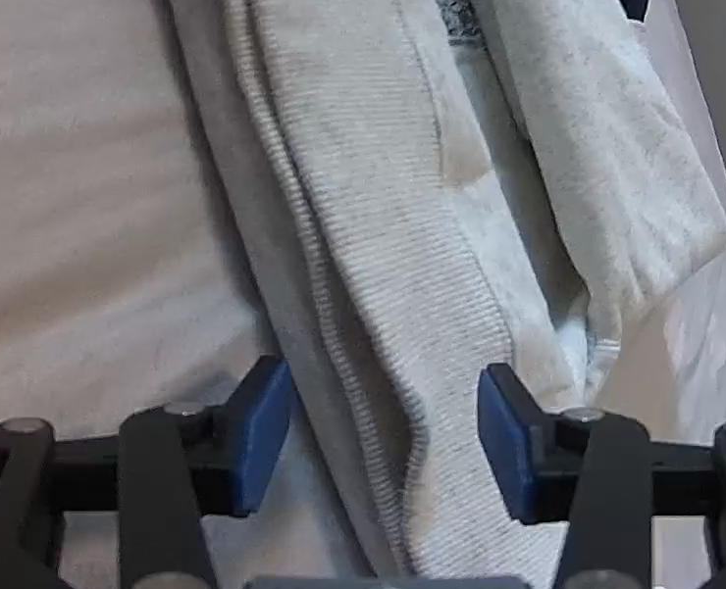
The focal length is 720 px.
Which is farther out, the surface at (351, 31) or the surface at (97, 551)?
The surface at (351, 31)
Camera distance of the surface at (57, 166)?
Approximately 5.2 inches
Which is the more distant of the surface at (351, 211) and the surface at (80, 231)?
The surface at (351, 211)
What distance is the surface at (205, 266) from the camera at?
Approximately 6.3 inches
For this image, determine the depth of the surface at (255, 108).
Approximately 6.2 inches
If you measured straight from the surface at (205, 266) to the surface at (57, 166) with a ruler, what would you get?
Approximately 1.6 inches
